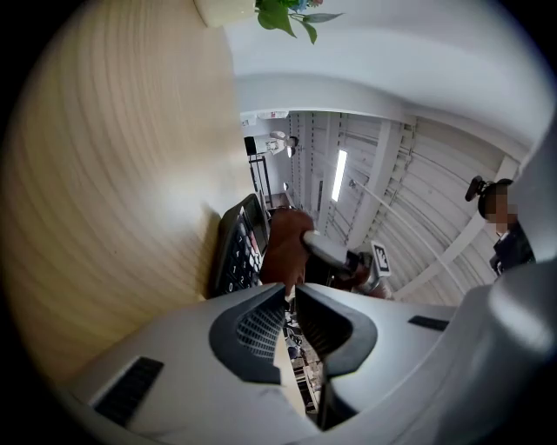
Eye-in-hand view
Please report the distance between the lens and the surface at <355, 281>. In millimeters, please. 182mm
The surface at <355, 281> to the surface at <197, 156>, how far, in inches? 10.5in
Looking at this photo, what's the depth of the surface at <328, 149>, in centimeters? 341.4cm
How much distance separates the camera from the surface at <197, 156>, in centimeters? 11.2cm
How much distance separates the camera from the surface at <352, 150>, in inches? 110.9in
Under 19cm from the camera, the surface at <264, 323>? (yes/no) yes
